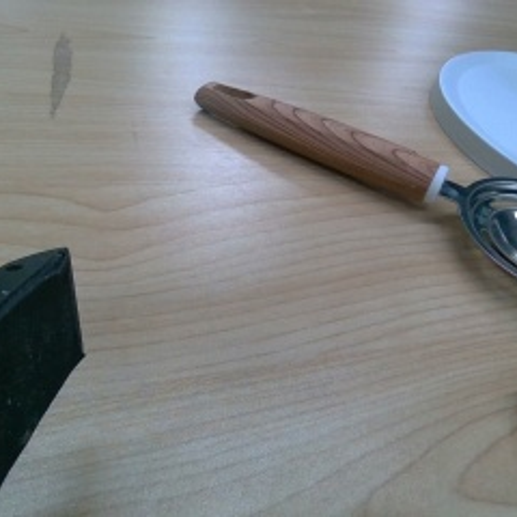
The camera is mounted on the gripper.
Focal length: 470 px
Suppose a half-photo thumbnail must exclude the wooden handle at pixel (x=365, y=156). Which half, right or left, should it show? Left
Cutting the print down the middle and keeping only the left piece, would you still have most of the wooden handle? No
